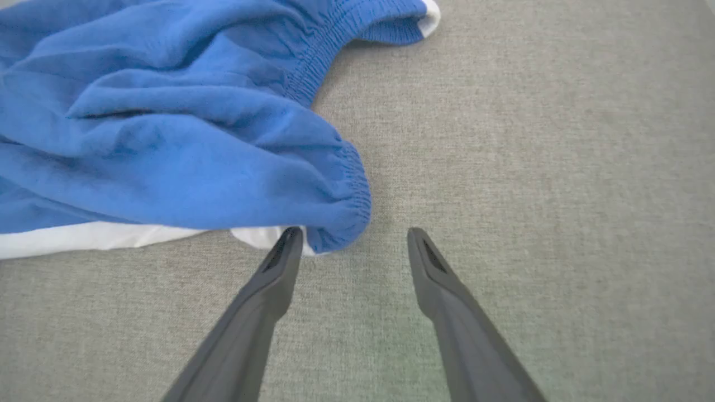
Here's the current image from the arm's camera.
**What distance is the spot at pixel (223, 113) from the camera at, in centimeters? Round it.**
About 11 cm.

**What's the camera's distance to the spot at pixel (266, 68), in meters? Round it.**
About 0.13 m.

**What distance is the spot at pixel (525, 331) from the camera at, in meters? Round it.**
About 0.12 m.

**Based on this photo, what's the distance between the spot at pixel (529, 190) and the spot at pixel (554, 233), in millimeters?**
About 24 mm.

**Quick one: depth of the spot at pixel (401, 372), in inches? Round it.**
About 5 in.

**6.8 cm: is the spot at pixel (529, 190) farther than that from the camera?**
Yes.

